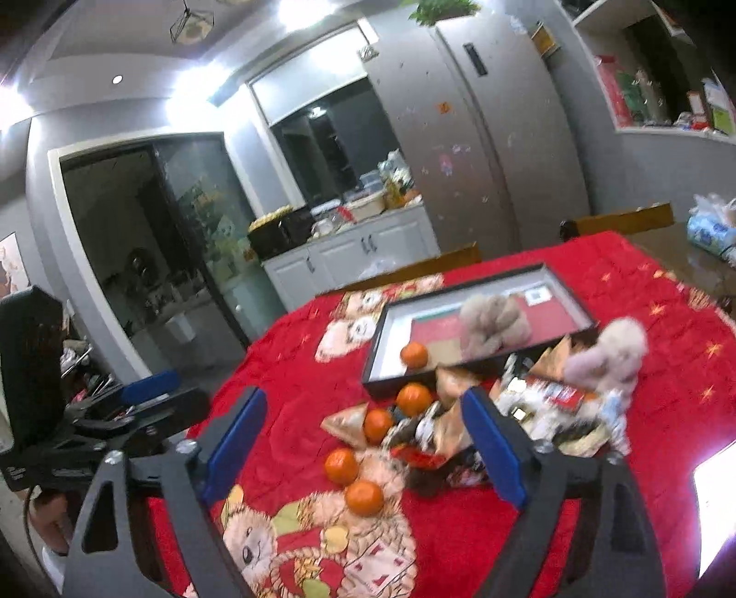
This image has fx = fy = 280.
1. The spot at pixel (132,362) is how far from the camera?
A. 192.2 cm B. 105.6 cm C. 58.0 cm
B
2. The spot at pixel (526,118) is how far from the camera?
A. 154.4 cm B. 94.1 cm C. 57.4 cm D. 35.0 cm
B
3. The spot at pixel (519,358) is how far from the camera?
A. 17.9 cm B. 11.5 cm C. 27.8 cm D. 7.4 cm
C
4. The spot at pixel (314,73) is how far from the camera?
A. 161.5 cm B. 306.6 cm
A
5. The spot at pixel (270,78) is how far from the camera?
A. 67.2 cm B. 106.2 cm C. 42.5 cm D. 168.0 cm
D
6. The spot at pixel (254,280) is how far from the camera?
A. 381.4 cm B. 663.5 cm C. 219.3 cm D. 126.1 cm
C
